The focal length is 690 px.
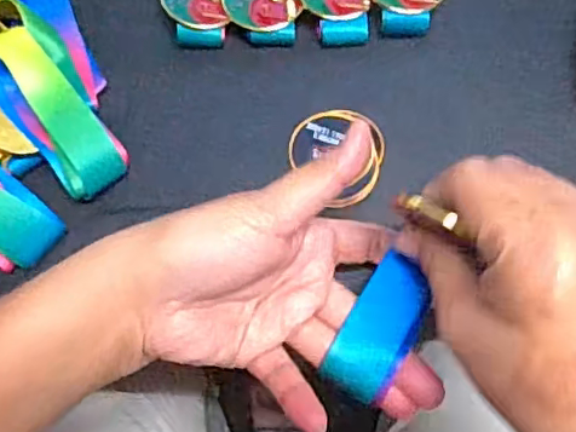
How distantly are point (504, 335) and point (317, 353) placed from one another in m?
0.096

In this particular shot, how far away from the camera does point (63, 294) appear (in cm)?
27.9

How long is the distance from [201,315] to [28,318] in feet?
0.224

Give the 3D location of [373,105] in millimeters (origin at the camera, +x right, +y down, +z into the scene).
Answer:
(53, -69, 423)

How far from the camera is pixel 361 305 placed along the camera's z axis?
0.308 m

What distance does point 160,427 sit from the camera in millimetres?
509

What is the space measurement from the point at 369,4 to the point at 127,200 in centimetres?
18.5

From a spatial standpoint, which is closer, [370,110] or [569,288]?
[569,288]

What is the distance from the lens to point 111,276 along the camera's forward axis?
10.91 inches

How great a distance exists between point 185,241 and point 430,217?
9.6cm

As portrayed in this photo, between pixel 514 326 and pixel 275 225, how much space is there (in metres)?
0.097

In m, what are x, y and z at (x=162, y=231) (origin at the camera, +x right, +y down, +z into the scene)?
(-0.050, 0.006, 0.276)

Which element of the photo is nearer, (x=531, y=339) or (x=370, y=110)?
(x=531, y=339)

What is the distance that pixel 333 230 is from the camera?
0.319 meters

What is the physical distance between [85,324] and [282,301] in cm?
8.6

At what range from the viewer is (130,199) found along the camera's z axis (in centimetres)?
41.8

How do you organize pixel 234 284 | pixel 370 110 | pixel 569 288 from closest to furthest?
1. pixel 569 288
2. pixel 234 284
3. pixel 370 110

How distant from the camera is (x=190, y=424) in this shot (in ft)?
1.804

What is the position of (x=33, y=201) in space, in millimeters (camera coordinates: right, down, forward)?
(-133, -8, 359)

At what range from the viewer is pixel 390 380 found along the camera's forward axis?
29.7 cm

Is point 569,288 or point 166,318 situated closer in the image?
point 569,288

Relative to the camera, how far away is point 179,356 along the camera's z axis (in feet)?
0.975

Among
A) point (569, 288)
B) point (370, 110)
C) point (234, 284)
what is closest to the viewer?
point (569, 288)
